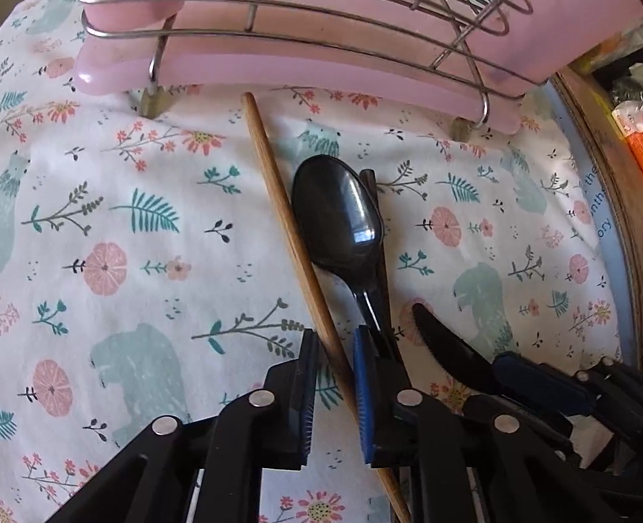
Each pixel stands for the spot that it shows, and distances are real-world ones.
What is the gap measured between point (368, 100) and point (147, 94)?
4.69 inches

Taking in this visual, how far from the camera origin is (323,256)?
128 millimetres

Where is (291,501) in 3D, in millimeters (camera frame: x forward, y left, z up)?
(101, 13, -96)

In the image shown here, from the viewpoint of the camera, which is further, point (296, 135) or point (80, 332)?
point (296, 135)

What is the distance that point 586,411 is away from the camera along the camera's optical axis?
9.7 centimetres

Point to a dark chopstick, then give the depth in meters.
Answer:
[370,184], 0.141 meters

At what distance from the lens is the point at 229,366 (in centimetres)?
11.3

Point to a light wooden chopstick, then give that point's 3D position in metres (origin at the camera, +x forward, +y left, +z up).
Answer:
(294, 240), at (0.127, 0.011, 0.008)

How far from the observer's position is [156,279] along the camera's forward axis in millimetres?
112

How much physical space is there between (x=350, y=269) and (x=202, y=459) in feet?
0.29

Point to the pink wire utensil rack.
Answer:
(334,65)

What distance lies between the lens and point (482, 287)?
156mm

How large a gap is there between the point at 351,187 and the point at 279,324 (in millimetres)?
62

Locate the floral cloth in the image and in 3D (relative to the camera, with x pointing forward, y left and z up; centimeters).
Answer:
(127, 236), at (11.2, 7.9, 1.0)

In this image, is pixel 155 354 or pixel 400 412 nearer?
pixel 400 412

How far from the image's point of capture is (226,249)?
12.3 centimetres

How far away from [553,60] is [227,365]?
0.22 metres

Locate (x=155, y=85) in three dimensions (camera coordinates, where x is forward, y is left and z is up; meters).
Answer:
(0.104, 0.070, 0.072)

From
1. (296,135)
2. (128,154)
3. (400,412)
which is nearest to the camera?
(400,412)

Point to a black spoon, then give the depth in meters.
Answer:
(337,220), 0.128 meters

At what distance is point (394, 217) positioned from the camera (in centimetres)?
15.1

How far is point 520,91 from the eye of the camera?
5.85 inches
